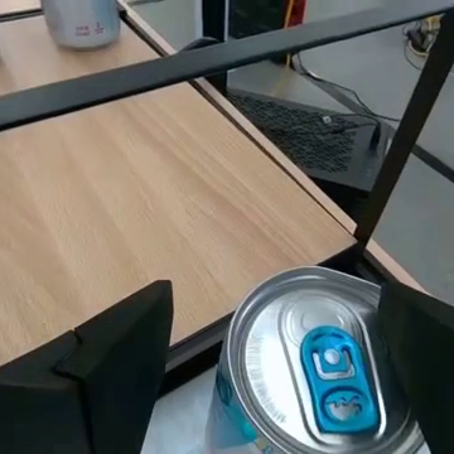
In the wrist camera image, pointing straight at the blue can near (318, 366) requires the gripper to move down.
